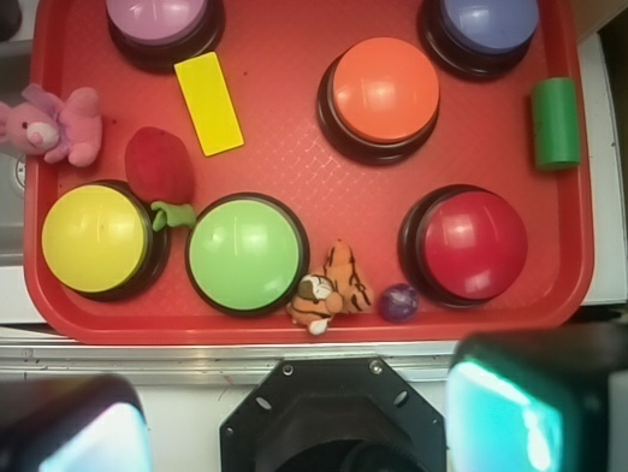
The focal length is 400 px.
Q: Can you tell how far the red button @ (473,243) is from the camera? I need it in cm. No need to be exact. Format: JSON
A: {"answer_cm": 25}
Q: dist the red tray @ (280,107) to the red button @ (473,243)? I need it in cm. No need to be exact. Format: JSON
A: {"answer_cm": 16}
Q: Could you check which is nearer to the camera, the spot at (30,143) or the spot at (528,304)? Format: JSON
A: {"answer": "spot at (30,143)"}
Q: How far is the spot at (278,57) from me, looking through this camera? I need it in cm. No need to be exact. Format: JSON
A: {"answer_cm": 29}
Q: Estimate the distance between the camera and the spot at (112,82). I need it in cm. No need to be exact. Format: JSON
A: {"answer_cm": 28}
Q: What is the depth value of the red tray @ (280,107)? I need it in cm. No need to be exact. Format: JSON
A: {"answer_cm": 29}
